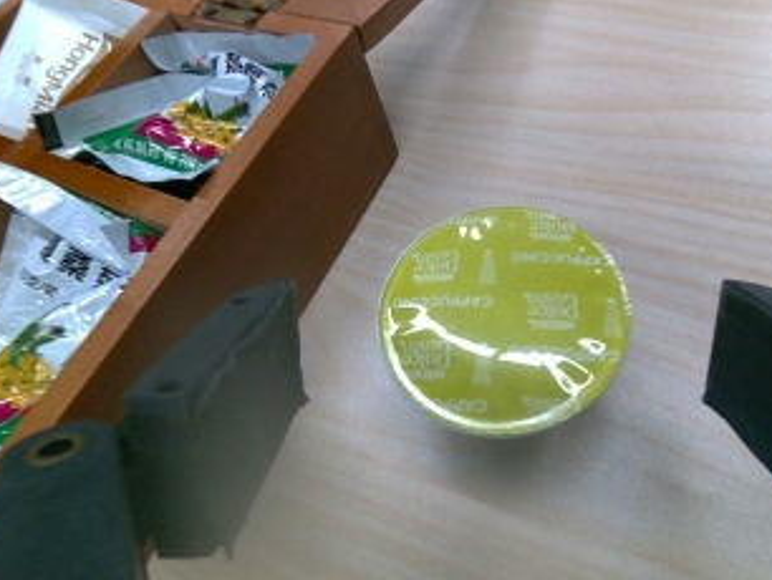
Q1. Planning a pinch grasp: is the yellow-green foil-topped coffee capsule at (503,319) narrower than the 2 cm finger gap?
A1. no

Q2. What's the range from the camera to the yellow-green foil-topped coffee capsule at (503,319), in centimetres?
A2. 11.4 cm

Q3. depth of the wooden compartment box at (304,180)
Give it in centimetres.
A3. 14.6 cm

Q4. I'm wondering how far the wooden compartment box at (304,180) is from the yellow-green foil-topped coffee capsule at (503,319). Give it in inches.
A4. 2.7 in

